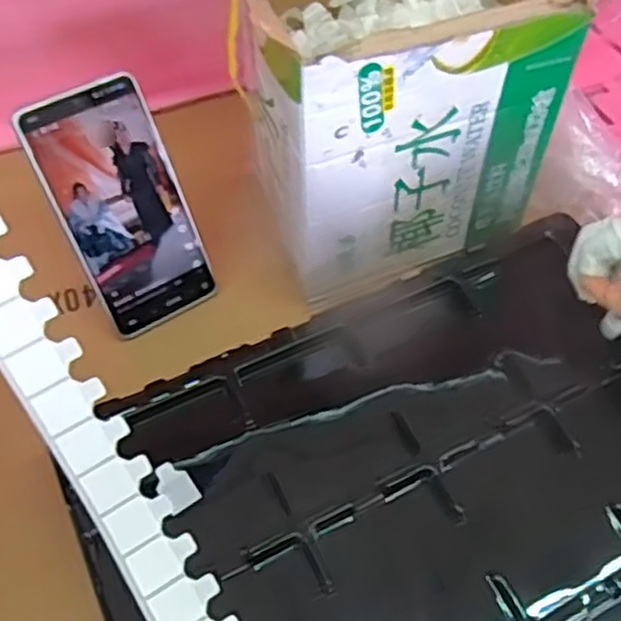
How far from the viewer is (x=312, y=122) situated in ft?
1.32

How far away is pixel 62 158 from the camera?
0.46 meters

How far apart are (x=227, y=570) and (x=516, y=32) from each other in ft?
1.08

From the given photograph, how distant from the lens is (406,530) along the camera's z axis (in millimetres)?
541

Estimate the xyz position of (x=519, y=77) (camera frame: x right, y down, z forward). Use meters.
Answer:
(0.125, -0.140, 0.434)

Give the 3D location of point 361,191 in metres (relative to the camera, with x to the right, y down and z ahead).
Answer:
(0.032, -0.074, 0.461)

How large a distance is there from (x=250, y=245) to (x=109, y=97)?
0.486 feet

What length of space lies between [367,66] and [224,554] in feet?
0.88

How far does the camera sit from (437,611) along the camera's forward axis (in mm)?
531

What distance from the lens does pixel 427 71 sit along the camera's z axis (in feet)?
1.32

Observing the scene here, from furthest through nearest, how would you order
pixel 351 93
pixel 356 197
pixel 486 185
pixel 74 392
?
pixel 486 185
pixel 356 197
pixel 351 93
pixel 74 392

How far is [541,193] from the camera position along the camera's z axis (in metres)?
0.56

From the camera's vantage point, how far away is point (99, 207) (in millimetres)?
485

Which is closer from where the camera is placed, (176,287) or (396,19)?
(396,19)

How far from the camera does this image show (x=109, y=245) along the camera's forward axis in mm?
497

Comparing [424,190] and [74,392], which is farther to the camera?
[424,190]

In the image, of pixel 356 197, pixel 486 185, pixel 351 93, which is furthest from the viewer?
pixel 486 185

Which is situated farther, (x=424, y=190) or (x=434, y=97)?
(x=424, y=190)

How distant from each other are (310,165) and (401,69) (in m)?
0.07

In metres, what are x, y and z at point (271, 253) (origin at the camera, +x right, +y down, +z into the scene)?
(-0.029, -0.044, 0.565)

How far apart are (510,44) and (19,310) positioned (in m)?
0.29

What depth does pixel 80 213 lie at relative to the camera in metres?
0.48

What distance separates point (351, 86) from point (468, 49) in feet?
0.23
